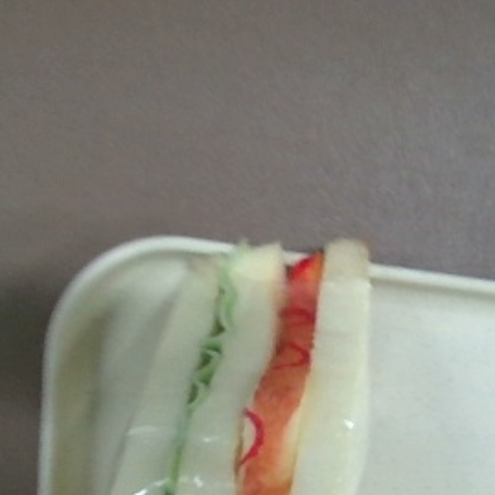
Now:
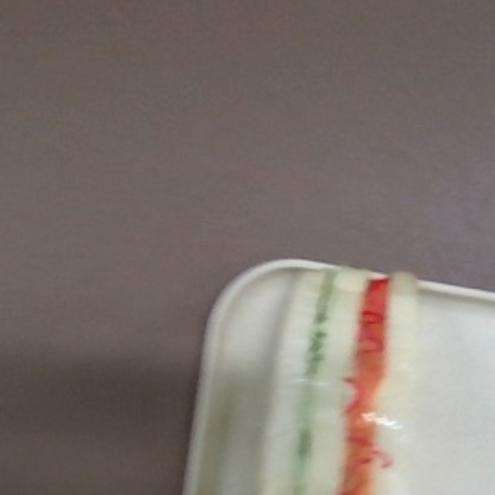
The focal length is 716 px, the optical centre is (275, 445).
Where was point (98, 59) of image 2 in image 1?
out of view
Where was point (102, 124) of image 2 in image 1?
out of view
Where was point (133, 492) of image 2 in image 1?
out of view
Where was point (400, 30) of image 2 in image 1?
out of view
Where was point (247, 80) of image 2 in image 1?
out of view
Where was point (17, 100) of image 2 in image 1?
out of view
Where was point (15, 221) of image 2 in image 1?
out of view
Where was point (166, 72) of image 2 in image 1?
out of view
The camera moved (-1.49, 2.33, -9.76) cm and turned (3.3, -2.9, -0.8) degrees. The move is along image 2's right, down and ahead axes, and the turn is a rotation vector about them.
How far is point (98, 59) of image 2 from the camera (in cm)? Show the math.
Same point in image 1: out of view, so can't triangulate
Estimated depth ≈ 28.7 cm
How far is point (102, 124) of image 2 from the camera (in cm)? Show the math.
Same point in image 1: out of view, so can't triangulate
Estimated depth ≈ 29.2 cm
